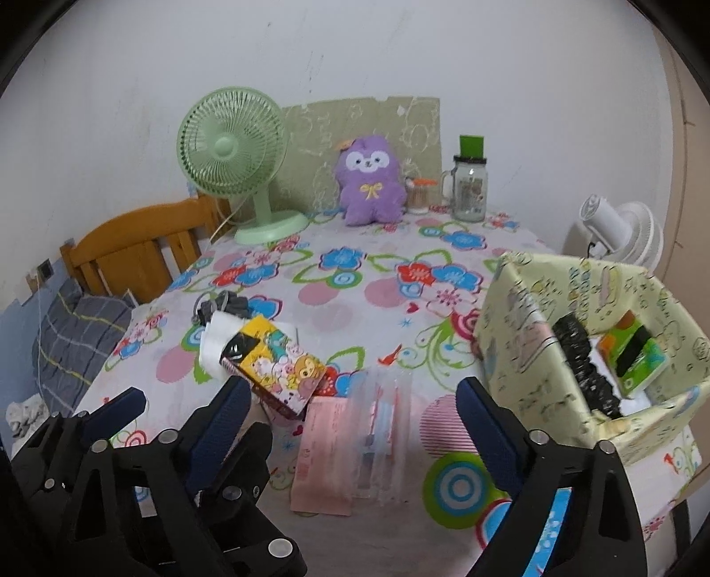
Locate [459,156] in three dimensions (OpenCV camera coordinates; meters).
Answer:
(0.215, -0.297, 0.465)

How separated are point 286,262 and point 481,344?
32.6 centimetres

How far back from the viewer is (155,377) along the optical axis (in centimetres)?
24.2

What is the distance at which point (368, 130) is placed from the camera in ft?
1.811

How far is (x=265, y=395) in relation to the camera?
0.613 feet

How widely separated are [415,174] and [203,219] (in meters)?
0.568

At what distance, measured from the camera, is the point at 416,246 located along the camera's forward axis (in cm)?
44.2

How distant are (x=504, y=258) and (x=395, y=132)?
52.7 centimetres

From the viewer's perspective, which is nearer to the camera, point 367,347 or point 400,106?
point 367,347

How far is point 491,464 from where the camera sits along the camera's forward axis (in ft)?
0.241

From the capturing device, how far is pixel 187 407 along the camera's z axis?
0.691ft

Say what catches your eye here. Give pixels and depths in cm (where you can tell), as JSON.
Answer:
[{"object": "pink packet", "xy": [326, 448], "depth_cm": 16.8}, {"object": "clear mask pack", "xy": [384, 426]}, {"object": "yellow cartoon tissue pack", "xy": [278, 364], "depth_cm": 19.9}, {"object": "white fan", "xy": [621, 231]}, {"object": "green pack", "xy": [633, 355]}, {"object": "yellow-green patterned box", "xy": [533, 342], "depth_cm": 12.2}]

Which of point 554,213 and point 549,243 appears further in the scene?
point 549,243

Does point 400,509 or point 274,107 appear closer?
point 400,509

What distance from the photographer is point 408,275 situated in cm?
36.5

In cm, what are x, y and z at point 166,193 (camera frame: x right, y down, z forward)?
(-55.1, -32.8, 62.3)

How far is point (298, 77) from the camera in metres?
0.471

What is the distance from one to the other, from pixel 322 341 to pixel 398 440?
137 mm
